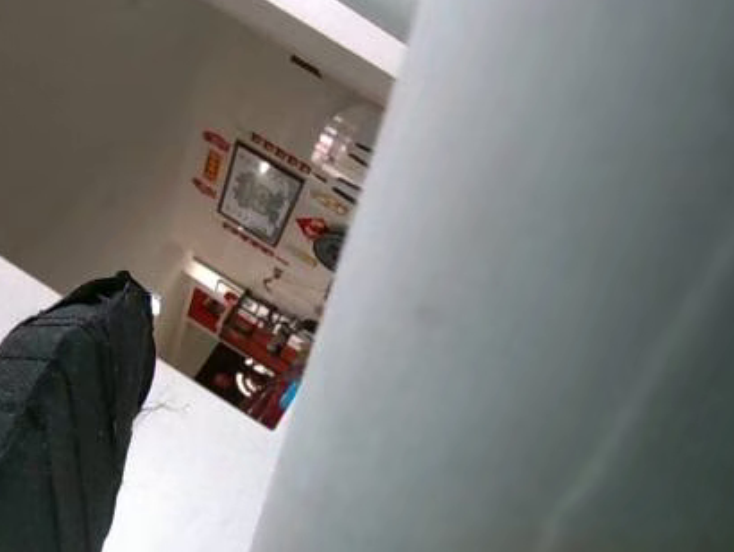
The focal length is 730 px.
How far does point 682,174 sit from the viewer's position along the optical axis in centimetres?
9.9

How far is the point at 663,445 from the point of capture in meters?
0.075

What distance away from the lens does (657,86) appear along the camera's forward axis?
0.099 meters

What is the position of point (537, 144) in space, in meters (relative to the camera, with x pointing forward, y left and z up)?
(0.113, -0.027, 0.021)

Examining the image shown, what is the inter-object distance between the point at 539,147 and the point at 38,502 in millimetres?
84

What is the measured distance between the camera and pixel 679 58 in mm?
97

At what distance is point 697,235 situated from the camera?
0.084m

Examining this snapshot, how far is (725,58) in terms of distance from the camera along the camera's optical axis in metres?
0.068

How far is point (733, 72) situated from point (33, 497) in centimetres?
7.6

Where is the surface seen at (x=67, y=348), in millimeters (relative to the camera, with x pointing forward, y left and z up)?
(80, 34, -8)

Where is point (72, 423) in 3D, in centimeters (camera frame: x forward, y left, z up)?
(7.8, 3.2, -1.6)

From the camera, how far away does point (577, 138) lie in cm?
10.9

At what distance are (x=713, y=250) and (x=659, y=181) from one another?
32mm

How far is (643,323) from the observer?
7.7 centimetres

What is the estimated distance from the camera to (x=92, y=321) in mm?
87
